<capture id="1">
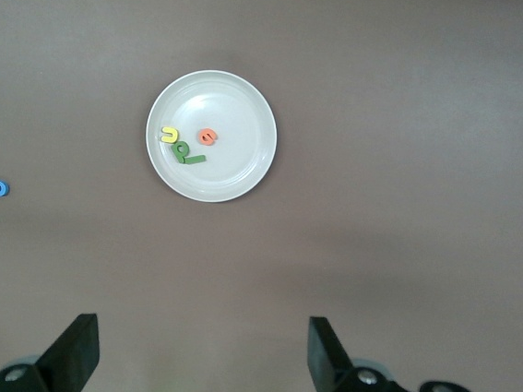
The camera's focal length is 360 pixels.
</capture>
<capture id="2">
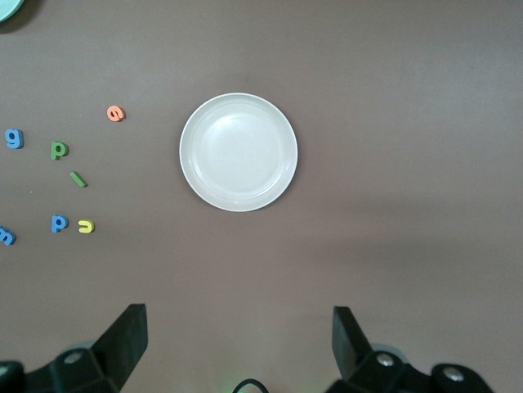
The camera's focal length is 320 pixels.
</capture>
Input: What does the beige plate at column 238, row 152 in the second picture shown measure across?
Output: 20.1cm
